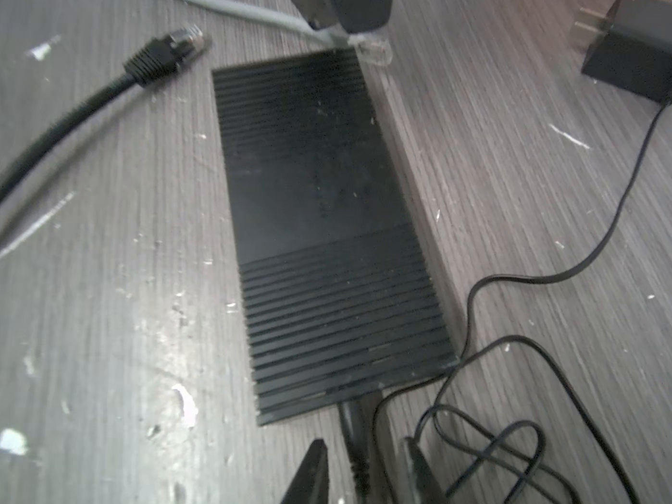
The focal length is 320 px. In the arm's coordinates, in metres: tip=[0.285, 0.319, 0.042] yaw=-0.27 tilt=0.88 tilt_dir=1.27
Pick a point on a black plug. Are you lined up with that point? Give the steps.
Black plug: at (354, 426)
Spot straight below the gripper: (359, 446)
Error right in the image ≈ -0.003 m
Error up in the image ≈ 0.006 m
Image right, in the arm's axes = (cos(yaw), sin(yaw)) = (cos(-0.27), sin(-0.27)) = (0.964, -0.267)
Image up, in the arm's axes = (-sin(yaw), cos(yaw)) = (0.267, 0.964)
Move = error right · image right + error up · image up = -0.003 · (0.964, -0.267) + 0.006 · (0.267, 0.964) = (-0.001, 0.007) m
New position = tip + move = (0.285, 0.319) + (-0.001, 0.007) = (0.284, 0.326) m
Length of the move = √((-0.001)² + 0.007²) = 0.007 m
Lined up (within 0.02 m)? 0.007 < 0.02, so yes
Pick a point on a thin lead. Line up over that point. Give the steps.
Thin lead: at (491, 459)
Spot straight below the gripper: (359, 446)
Error right in the image ≈ 0.048 m
Error up in the image ≈ -0.005 m
Image right, in the arm's axes = (cos(yaw), sin(yaw)) = (cos(-0.27), sin(-0.27)) = (0.964, -0.267)
Image up, in the arm's axes = (-sin(yaw), cos(yaw)) = (0.267, 0.964)
Move = error right · image right + error up · image up = 0.048 · (0.964, -0.267) + (-0.005) · (0.267, 0.964) = (0.045, -0.018) m
New position = tip + move = (0.285, 0.319) + (0.045, -0.018) = (0.330, 0.301) m
Length of the move = √(0.045² + (-0.018)²) = 0.048 m
Lined up already (within 0.02 m)? 0.048 ≥ 0.02, so no
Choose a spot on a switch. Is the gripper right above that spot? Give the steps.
Switch: at (322, 202)
Spot straight below the gripper: (359, 446)
Error right in the image ≈ -0.015 m
Error up in the image ≈ 0.080 m
Image right, in the arm's axes = (cos(yaw), sin(yaw)) = (cos(-0.27), sin(-0.27)) = (0.964, -0.267)
Image up, in the arm's axes = (-sin(yaw), cos(yaw)) = (0.267, 0.964)
Move = error right · image right + error up · image up = -0.015 · (0.964, -0.267) + 0.080 · (0.267, 0.964) = (0.007, 0.081) m
New position = tip + move = (0.285, 0.319) + (0.007, 0.081) = (0.292, 0.400) m
Length of the move = √(0.007² + 0.081²) = 0.081 m
Lined up (within 0.02 m)? 0.081 ≥ 0.02, so no
